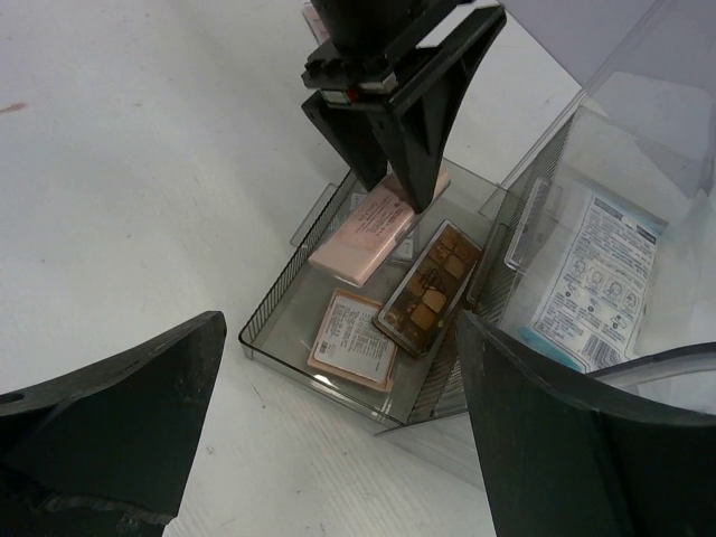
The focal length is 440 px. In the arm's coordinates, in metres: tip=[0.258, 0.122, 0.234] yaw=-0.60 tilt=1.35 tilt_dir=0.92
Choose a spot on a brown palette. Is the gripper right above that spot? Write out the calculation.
Brown palette: pixel (431, 289)
Going straight down, the gripper lands at: (290, 416)
Offset right in the picture ≈ 0.111 m
Offset up in the picture ≈ 0.106 m
Picture right, in the arm's axes = (cos(yaw), sin(yaw)) = (cos(-0.60), sin(-0.60)) = (0.825, -0.565)
Picture up, in the arm's axes = (-sin(yaw), cos(yaw)) = (0.565, 0.825)
Move = offset right × picture right + offset up × picture up = 0.111 × (0.825, -0.565) + 0.106 × (0.565, 0.825) = (0.151, 0.025) m
Target = tip + move = (0.258, 0.122) + (0.151, 0.025) = (0.409, 0.147) m
Distance to move = √(0.151² + 0.025²) = 0.153 m
Lined up (within 0.02 m)? 0.153 ≥ 0.02, so no
